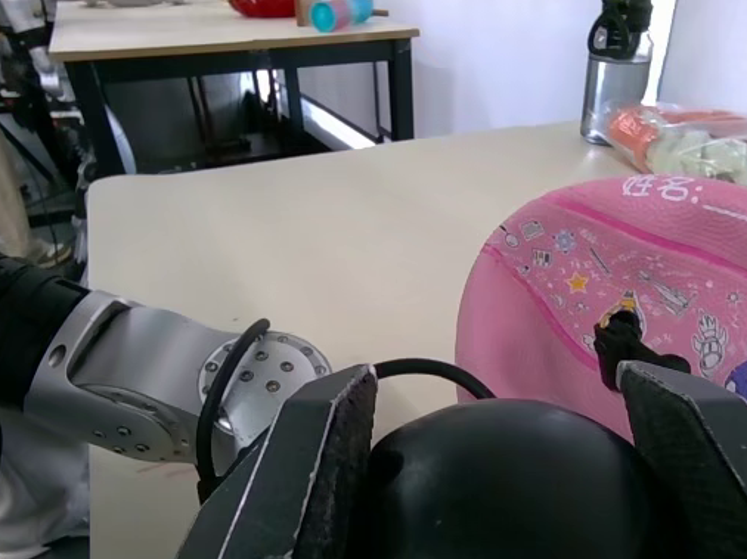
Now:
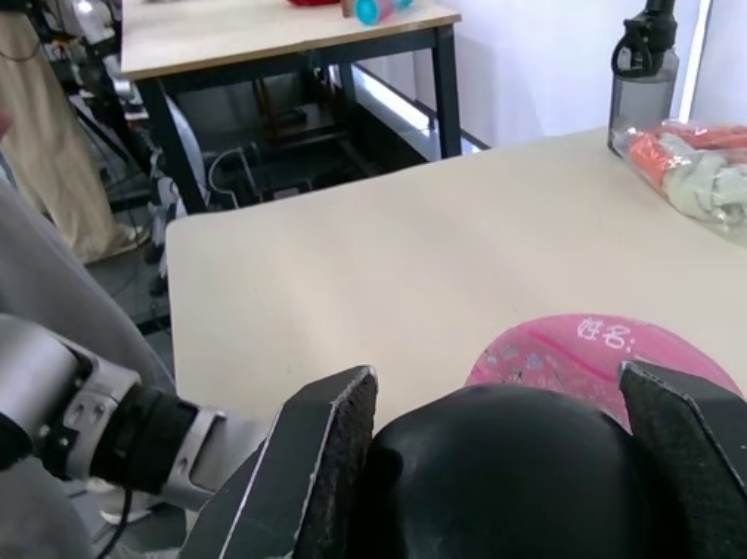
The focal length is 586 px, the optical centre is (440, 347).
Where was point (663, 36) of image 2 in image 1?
[641, 15]
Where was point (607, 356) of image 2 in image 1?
[671, 211]
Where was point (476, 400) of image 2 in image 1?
on the gripper
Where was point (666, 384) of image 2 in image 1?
on the gripper
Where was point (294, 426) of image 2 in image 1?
on the gripper
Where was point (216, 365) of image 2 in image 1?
hidden
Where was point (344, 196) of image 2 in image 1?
[297, 167]
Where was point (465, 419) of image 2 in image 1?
on the gripper
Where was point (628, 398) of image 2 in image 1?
on the gripper
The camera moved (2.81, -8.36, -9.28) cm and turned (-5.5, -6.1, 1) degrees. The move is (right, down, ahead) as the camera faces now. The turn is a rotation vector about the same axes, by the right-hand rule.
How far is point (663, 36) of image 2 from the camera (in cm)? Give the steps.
Match in image 1: (641, 15)
Lens distortion: small
With the camera's turn undone = (641, 15) rotated by (5.5, 6.1, -1) degrees = (722, -86)
Shift in y = -86 - 36 = -122 px
Pixels from centre = -86 - 347 = -433 px
Depth = (focal length × move down - pixels from centre × move ahead) / shift = (586 × (-8.36) - (-433) × (-9.28)) / (-122) = (-4898.96 - 4018.24) / (-122) = -8917.2 / (-122) = 73.1 cm
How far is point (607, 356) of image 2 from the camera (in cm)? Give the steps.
Match in image 1: (671, 211)
Lens distortion: small
With the camera's turn undone = (671, 211) rotated by (5.5, 6.1, -1) degrees = (751, 137)
Shift in y = 137 - 356 = -219 px
Pixels from centre = 137 - 347 = -210 px
Depth = (focal length × move down - pixels from centre × move ahead) / shift = (586 × (-8.36) - (-210) × (-9.28)) / (-219) = (-4898.96 - 1948.8) / (-219) = -6847.76 / (-219) = 31.3 cm
